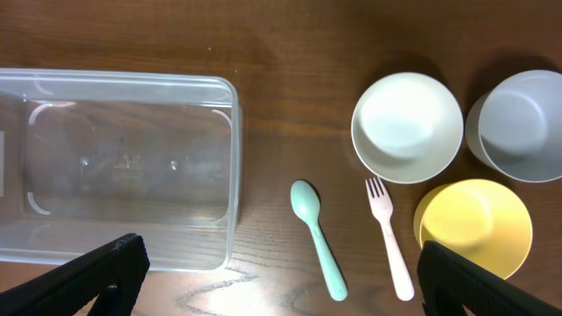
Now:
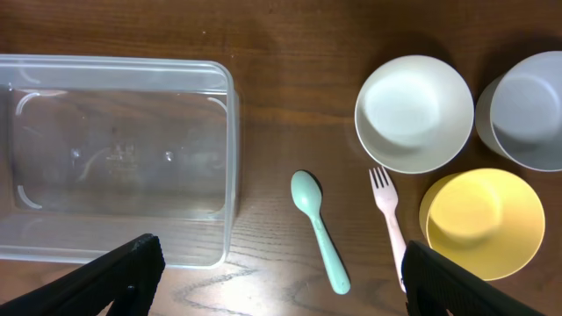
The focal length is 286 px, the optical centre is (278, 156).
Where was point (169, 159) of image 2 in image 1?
[173, 168]
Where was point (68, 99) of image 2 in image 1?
[78, 110]
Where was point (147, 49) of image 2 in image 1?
[156, 64]
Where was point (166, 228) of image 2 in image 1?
[169, 234]
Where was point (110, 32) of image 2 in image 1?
[121, 47]
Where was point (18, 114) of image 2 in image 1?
[30, 124]
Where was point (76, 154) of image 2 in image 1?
[85, 163]
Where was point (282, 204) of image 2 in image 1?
[282, 212]
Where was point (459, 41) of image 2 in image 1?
[449, 59]
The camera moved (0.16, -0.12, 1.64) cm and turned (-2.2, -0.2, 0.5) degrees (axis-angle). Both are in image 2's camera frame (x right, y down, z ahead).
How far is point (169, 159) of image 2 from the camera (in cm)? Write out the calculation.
In image 1: (173, 168)
Lens distortion: small
Without the rotation = (173, 168) rotated by (2.2, 0.2, -0.5) degrees = (174, 158)
Shift in x = 174 - 169 = 5 px, too small to triangulate
Depth ≈ 34.9 cm
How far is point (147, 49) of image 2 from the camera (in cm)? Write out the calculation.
In image 1: (156, 64)
Lens distortion: small
Without the rotation = (156, 64) rotated by (2.2, 0.2, -0.5) degrees = (155, 53)
Shift in x = 155 - 147 = 8 px, too small to triangulate
Depth ≈ 34.2 cm
